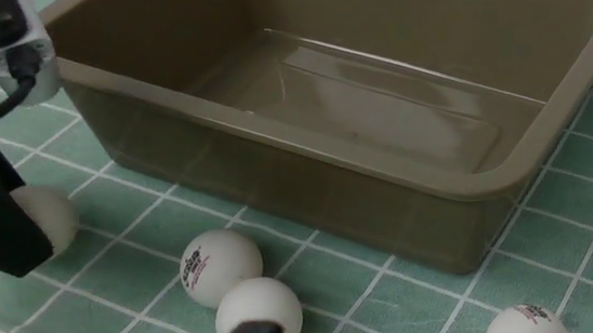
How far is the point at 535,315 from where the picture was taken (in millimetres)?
440

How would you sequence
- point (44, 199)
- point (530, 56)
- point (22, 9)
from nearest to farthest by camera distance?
point (22, 9)
point (44, 199)
point (530, 56)

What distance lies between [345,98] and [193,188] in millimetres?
129

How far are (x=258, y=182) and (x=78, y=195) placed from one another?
0.387ft

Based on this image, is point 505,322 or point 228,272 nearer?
point 505,322

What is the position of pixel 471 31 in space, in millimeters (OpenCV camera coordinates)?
(113, -88, 630)

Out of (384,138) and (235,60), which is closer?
(384,138)

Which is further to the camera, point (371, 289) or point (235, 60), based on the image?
point (235, 60)

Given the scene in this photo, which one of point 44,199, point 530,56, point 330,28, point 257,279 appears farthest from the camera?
point 330,28

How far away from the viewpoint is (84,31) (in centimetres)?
59.8

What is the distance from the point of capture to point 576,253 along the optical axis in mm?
523

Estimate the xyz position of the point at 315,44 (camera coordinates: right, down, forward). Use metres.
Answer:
(0.013, -0.087, 0.703)

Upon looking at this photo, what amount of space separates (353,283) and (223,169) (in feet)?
0.313

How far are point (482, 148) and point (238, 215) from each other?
15.4cm

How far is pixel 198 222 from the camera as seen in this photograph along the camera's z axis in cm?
56.9

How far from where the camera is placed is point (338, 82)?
67.1cm

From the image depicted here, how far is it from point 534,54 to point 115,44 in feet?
0.845

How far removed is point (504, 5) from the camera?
60.7 cm

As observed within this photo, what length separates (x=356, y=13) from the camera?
2.205 feet

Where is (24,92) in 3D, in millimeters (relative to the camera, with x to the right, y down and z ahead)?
(-109, -31, 427)

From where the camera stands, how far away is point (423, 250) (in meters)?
0.509

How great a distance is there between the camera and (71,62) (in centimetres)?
54.0

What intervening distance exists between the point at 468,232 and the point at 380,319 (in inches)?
2.52
